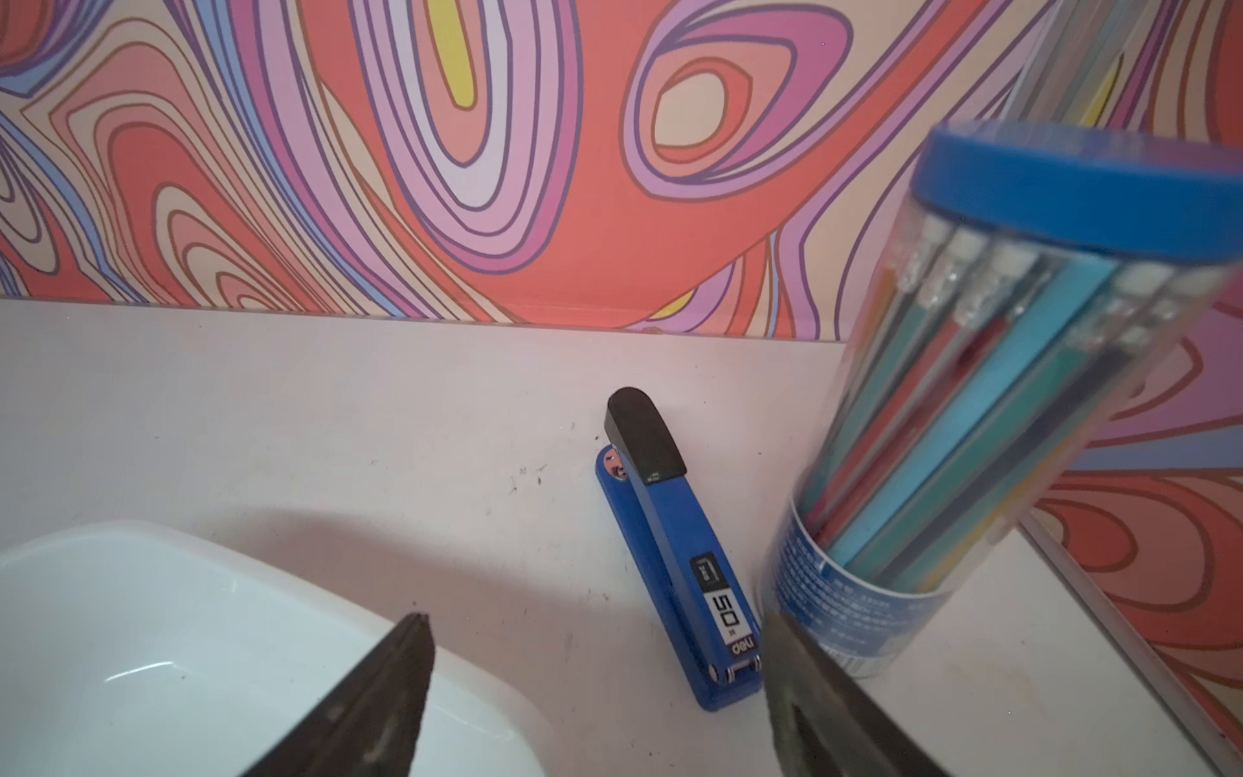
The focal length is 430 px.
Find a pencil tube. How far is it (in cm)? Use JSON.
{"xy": [1081, 276], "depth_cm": 9.4}
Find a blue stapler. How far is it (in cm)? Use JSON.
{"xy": [641, 471], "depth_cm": 23.5}
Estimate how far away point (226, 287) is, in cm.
48.0
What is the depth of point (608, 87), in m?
0.372
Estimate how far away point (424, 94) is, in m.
0.382
